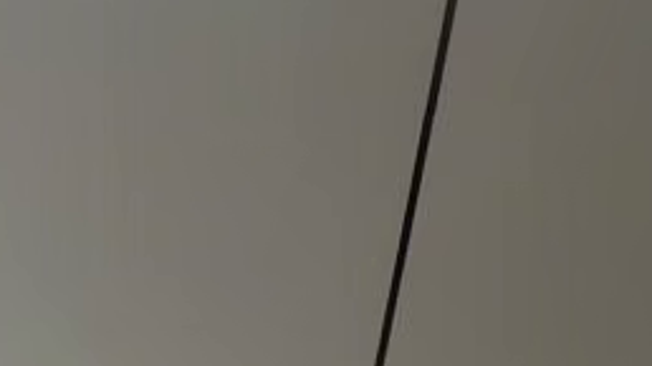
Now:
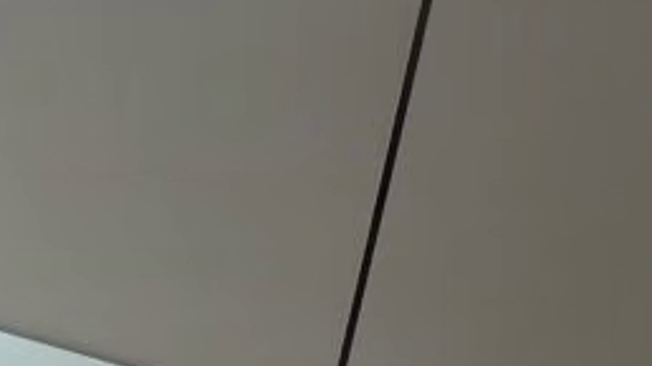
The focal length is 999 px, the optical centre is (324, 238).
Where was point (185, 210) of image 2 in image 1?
[198, 286]
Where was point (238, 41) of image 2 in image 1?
[246, 115]
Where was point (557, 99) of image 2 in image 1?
[571, 161]
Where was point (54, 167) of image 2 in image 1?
[63, 248]
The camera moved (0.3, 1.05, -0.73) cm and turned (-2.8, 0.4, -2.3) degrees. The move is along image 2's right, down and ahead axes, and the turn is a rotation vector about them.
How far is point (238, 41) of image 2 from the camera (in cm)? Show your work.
In image 1: (246, 115)
Lens distortion: small
Corrected for the turn = (246, 115) rotated by (2.8, -0.4, 2.3) degrees = (244, 62)
Shift in y = 62 - 41 = 21 px
Pixels from centre = 62 - 238 = -176 px
Depth = (focal length * move down - pixels from centre * move ahead) / shift = (999 * 1.05 - (-176) * (-0.73)) / 21 = (1048.95 - 128.48) / 21 = 920.47 / 21 = 43.8 cm
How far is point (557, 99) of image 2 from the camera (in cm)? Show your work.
In image 1: (571, 161)
Lens distortion: small
Corrected for the turn = (571, 161) rotated by (2.8, -0.4, 2.3) degrees = (569, 122)
Shift in y = 122 - 99 = 23 px
Pixels from centre = 122 - 238 = -116 px
Depth = (focal length * move down - pixels from centre * move ahead) / shift = (999 * 1.05 - (-116) * (-0.73)) / 23 = (1048.95 - 84.68) / 23 = 964.27 / 23 = 41.9 cm
